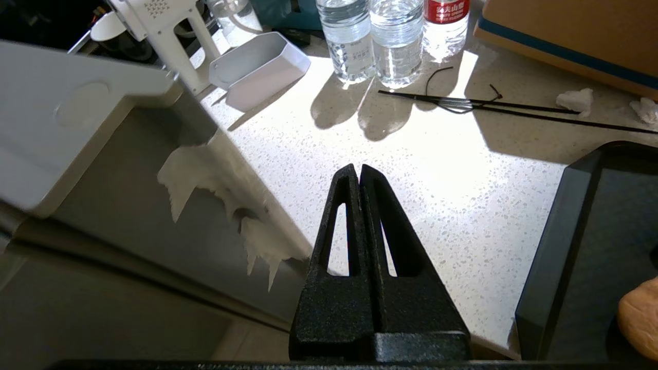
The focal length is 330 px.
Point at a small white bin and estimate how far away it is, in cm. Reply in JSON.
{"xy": [257, 67], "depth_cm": 55.7}
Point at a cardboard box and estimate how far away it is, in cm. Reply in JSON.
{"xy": [565, 35], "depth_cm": 39.0}
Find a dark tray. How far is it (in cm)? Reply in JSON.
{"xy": [591, 247], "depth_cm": 33.8}
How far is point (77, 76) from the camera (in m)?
0.117
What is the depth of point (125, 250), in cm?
12.6
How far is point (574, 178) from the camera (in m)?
0.369
